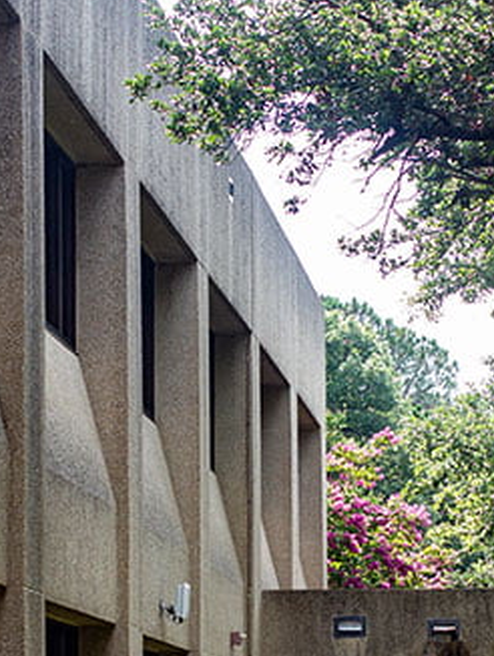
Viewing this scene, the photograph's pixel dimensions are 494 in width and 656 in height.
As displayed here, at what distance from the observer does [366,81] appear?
13675mm

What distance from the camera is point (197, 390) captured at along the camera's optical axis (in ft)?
63.4

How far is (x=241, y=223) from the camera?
22.7 meters

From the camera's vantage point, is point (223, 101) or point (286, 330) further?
point (286, 330)

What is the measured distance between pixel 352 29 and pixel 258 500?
9.93 metres

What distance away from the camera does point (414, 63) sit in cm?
1355

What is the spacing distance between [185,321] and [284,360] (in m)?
6.66

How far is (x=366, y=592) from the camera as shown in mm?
23664

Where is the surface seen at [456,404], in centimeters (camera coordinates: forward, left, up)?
(3096, -322, -116)

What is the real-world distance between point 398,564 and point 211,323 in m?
12.4

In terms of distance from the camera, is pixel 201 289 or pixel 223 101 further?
pixel 201 289

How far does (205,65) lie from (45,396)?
2702 millimetres

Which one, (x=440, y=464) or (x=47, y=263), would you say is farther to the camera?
(x=440, y=464)

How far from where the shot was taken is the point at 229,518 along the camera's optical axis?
2260 cm

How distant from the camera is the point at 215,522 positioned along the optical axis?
21632 millimetres

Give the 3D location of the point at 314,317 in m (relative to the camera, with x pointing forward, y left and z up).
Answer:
(29.59, -0.98, 0.14)

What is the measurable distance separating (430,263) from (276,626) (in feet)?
21.8

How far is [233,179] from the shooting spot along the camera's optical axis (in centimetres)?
2213

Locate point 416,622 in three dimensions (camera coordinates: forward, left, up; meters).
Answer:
(23.27, -1.97, -3.42)

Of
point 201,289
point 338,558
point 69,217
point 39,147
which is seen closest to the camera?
point 39,147

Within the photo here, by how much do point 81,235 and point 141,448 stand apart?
1.84m

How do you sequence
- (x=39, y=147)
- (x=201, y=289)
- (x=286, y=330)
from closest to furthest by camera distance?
(x=39, y=147), (x=201, y=289), (x=286, y=330)

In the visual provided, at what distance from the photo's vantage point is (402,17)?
45.9 feet
